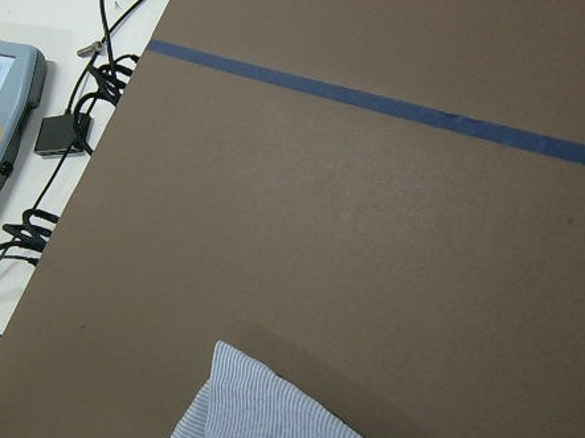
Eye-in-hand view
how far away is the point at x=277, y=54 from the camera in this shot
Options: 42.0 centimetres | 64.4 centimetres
42.0 centimetres
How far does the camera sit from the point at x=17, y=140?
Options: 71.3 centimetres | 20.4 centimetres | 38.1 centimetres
71.3 centimetres
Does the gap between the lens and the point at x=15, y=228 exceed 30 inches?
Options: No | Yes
No
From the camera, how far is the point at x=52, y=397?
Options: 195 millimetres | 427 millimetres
427 millimetres
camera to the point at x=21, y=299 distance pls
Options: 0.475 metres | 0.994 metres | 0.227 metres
0.475 metres
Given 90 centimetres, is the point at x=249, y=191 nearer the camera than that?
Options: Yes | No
Yes
